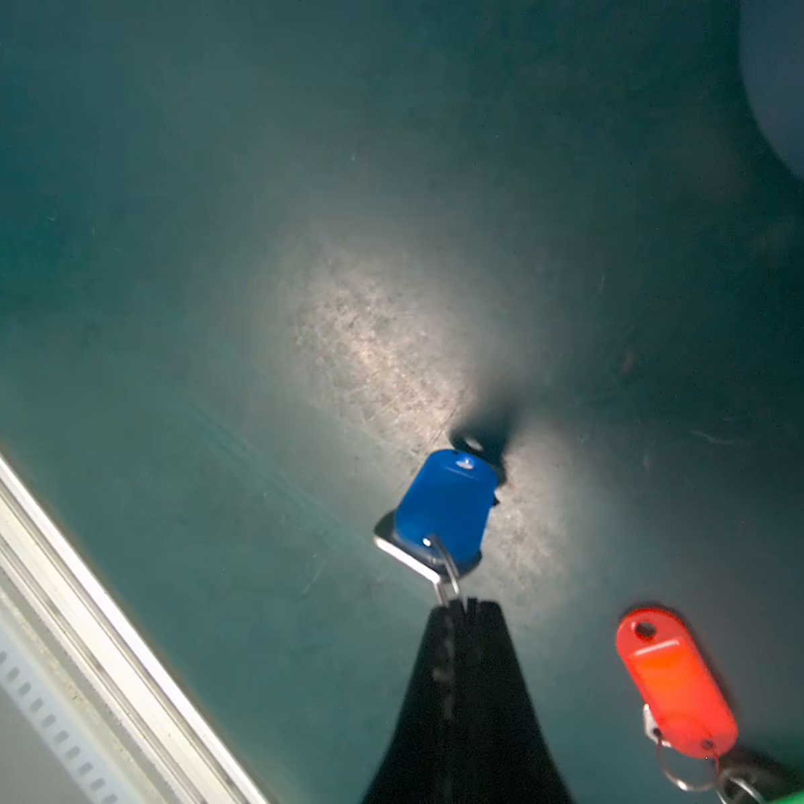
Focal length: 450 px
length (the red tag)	2 inches
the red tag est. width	1 inch
